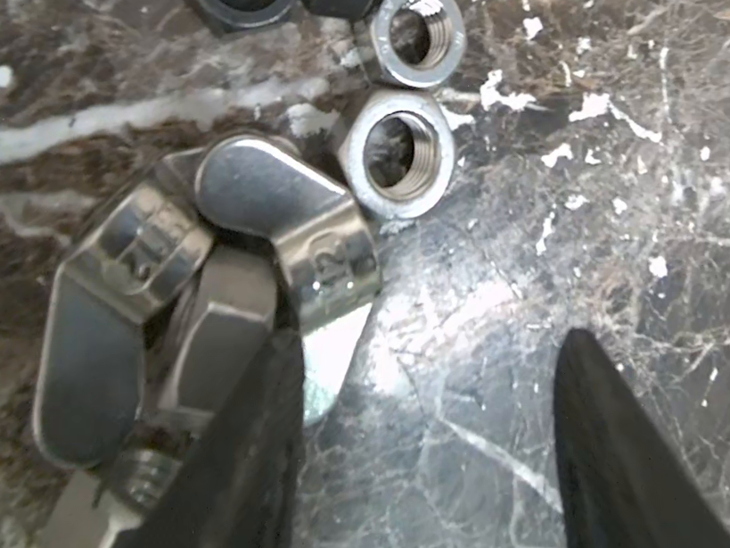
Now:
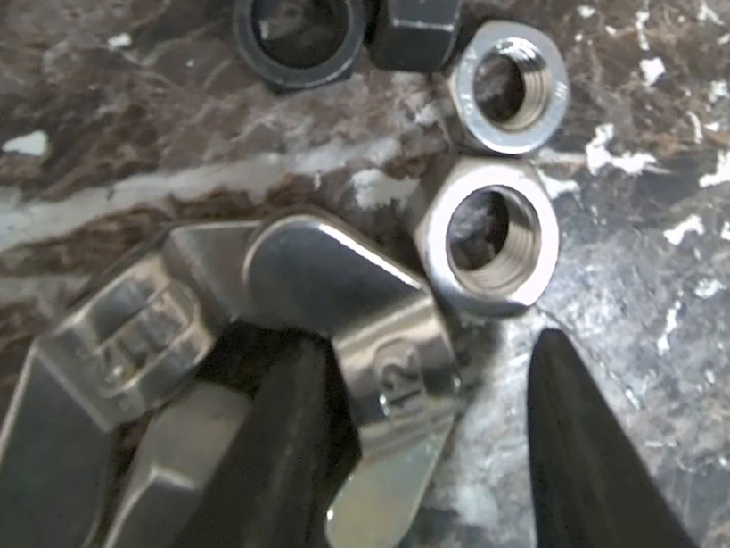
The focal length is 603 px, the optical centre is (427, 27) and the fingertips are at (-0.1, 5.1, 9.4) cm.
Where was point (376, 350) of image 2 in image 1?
[310, 244]
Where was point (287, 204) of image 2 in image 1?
[230, 130]
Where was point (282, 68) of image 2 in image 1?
[231, 10]
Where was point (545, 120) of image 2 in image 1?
[447, 61]
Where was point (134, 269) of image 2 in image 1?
[135, 193]
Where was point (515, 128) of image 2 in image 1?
[423, 68]
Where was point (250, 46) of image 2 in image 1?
out of view
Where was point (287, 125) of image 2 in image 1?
[230, 65]
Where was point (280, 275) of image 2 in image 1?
[225, 185]
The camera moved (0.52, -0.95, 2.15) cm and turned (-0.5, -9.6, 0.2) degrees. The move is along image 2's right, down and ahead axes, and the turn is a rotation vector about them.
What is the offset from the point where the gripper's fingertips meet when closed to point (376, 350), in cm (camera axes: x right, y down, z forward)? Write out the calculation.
Match in image 1: (310, 244)
Lens distortion: small
Without the rotation = (310, 244) rotated by (0.5, 9.6, -0.2) degrees = (413, 234)
Disparity in y = 234 - 350 = -116 px
Pixels from centre = 234 - 27 = 207 px
Depth = (focal length * move down - pixels from centre * move ahead) / disparity = (603 * (-0.95) - 207 * 2.15) / (-116) = (-572.85 - 445.05) / (-116) = -1017.9 / (-116) = 8.8 cm
Right of the camera ≈ -0.7 cm
Down from the camera ≈ 4.4 cm
Offset = (right, down, depth) - fingertips = (-0.7, 4.4, 8.8) - (-0.1, 5.1, 9.4) = (-0.6, -0.7, -0.6) cm
Is that point where the fingertips would close? yes
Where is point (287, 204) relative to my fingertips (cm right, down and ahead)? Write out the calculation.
Match in image 1: (230, 130)
Lens distortion: small
Without the rotation = (230, 130) rotated by (0.5, 9.6, -0.2) degrees = (337, 121)
Disparity in y = 121 - 204 = -83 px
Pixels from centre = 121 - 27 = 94 px
Depth = (focal length * move down - pixels from centre * move ahead) / disparity = (603 * (-0.95) - 94 * 2.15) / (-83) = (-572.85 - 202.1) / (-83) = -774.95 / (-83) = 9.3 cm
Right of the camera = (x - centre x) * depth / focal length = (287 - 427) * 9.3 / 603 = -2.2 cm
Down from the camera = (y - centre y) * depth / focal length = (204 - 27) * 9.3 / 603 = 2.7 cm
Offset = (right, down, depth) - fingertips = (-2.2, 2.7, 9.3) - (-0.1, 5.1, 9.4) = (-2.1, -2.4, -0.1) cm
Is that point where the fingertips would close? no
